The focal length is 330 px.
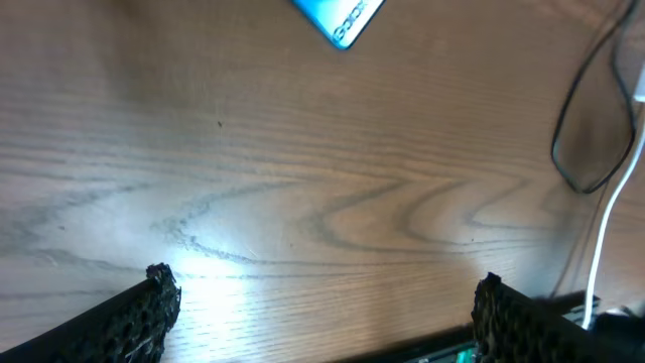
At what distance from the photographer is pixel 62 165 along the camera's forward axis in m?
0.194

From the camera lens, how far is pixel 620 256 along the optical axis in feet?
1.931

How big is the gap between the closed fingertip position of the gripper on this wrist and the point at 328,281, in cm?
22.2

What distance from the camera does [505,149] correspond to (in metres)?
0.366

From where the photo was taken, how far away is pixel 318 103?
0.254 metres

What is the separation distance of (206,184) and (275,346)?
171 millimetres

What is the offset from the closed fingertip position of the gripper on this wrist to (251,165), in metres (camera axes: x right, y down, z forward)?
(-0.054, -0.046, 0.150)

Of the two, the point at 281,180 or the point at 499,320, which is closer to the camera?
the point at 499,320

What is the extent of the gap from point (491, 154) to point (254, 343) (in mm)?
308

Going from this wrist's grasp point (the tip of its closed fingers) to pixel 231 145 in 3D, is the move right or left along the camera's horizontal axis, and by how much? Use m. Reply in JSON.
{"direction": "left", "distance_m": 0.066}

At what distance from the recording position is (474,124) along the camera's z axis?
1.095 feet

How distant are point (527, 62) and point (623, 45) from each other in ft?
0.591

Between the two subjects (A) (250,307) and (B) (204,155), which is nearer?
(B) (204,155)

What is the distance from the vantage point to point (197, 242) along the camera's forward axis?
0.800 ft

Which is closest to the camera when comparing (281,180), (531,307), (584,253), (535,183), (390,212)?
(531,307)

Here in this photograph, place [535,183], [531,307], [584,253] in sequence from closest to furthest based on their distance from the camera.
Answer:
[531,307] < [535,183] < [584,253]

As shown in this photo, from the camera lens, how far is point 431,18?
27.7cm

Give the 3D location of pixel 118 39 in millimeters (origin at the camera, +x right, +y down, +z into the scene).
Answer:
(-120, -83, 189)

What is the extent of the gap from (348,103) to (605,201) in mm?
486

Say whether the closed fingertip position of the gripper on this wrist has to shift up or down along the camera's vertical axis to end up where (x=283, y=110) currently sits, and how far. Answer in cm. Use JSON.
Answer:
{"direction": "up", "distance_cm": 8.7}

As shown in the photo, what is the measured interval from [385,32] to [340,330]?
282 millimetres

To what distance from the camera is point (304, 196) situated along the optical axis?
27.2 cm

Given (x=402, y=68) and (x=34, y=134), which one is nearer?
(x=34, y=134)

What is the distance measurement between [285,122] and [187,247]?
11.8cm

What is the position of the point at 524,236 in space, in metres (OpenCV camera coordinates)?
(0.265, 0.072, 0.432)

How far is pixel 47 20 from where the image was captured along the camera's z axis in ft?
0.570

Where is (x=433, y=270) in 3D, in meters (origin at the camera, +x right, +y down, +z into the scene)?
(0.123, 0.100, 0.370)
